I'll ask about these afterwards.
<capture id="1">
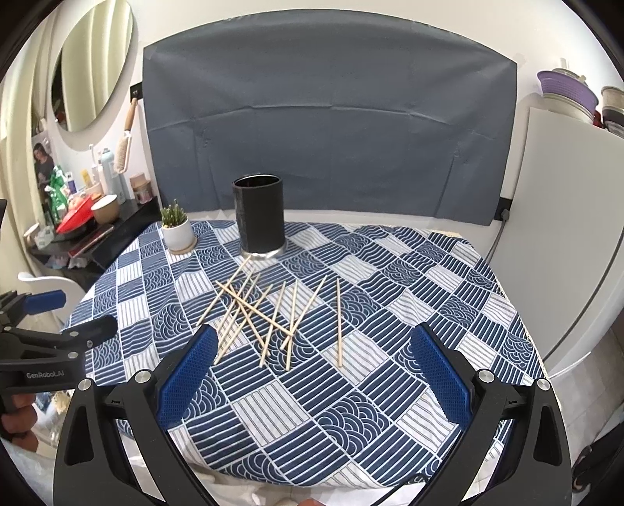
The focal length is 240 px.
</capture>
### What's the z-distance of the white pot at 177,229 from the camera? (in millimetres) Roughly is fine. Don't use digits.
four hundred ninety-three millimetres

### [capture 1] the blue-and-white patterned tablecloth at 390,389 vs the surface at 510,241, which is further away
the surface at 510,241

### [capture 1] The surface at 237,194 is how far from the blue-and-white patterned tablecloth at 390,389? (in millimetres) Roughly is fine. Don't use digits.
four hundred twenty-seven millimetres

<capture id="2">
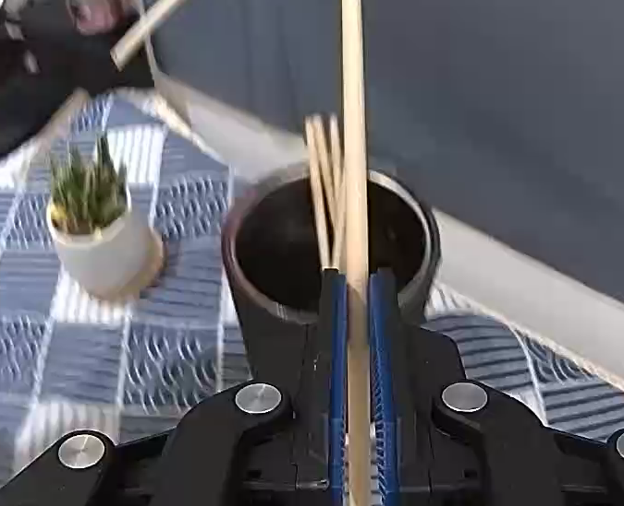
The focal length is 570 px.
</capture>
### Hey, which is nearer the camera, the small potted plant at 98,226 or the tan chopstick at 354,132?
the tan chopstick

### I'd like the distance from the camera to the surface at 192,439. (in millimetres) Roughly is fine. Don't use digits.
seventy-five millimetres

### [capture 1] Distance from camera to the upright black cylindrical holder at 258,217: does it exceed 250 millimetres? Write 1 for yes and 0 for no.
1

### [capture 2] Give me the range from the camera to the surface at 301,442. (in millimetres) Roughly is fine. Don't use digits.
seventy-nine millimetres

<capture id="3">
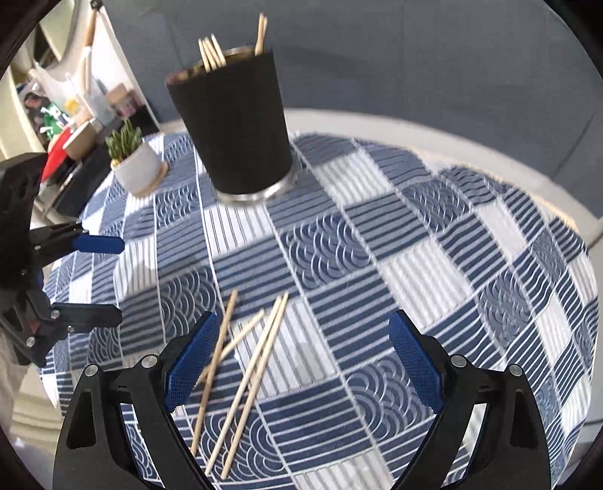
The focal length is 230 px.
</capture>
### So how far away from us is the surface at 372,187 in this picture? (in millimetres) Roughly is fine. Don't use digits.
two hundred fifty-three millimetres

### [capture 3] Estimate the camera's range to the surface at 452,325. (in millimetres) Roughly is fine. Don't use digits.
one hundred sixty-seven millimetres

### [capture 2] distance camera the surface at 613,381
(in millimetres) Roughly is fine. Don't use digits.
three hundred seventy-six millimetres

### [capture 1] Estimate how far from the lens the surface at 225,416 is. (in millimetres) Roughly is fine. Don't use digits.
two hundred forty-one millimetres

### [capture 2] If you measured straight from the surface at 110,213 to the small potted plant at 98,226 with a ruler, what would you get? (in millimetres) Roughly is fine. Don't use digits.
fourteen millimetres

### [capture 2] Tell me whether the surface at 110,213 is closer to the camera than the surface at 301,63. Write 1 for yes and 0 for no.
1

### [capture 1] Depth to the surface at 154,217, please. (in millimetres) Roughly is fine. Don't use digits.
six hundred eighty-nine millimetres

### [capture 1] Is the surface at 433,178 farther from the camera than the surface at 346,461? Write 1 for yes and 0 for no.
1

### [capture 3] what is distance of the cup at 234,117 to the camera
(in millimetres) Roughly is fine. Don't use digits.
one hundred seventy millimetres

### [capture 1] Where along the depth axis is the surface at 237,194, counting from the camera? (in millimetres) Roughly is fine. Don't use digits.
four hundred forty-six millimetres

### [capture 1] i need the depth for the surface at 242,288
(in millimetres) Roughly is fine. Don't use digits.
four hundred thirty-two millimetres

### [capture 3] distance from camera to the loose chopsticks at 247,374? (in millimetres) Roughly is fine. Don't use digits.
one hundred seventy millimetres

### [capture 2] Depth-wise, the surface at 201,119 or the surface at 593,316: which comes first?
the surface at 593,316

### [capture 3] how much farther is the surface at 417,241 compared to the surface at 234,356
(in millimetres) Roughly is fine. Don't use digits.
thirty-two millimetres

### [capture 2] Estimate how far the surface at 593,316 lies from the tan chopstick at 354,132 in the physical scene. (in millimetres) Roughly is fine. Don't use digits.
three hundred sixty-seven millimetres

